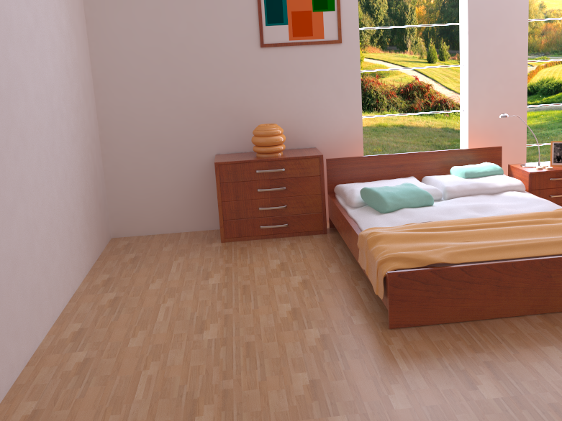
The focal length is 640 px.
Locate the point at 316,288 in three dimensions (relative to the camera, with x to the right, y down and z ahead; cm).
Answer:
(21, 46, 379)

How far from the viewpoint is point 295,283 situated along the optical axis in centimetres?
390

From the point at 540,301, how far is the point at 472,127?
2.36 meters

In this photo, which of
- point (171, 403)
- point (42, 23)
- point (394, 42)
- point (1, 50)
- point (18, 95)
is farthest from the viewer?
point (394, 42)

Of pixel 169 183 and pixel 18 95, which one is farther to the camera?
pixel 169 183

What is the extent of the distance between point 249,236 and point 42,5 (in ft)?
7.01

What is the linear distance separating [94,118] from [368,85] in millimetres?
3391

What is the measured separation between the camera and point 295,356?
296cm

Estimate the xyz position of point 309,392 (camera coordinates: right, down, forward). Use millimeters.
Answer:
(119, 746, 2636)

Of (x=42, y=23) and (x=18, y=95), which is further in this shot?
(x=42, y=23)

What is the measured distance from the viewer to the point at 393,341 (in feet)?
9.96

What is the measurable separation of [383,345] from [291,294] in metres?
0.85

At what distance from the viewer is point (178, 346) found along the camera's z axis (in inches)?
124

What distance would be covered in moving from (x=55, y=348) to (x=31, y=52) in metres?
1.57

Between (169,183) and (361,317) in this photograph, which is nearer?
(361,317)

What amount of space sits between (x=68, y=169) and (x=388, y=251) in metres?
2.07

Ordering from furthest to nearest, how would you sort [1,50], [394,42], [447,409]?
[394,42]
[1,50]
[447,409]

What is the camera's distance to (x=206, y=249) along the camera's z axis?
4.73 metres

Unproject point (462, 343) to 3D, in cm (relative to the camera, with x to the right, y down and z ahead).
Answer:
(85, 62, 297)

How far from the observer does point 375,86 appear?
718cm

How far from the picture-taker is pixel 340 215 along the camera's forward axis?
4445 mm

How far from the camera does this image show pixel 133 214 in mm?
5190

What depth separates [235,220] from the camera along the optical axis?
4.85m
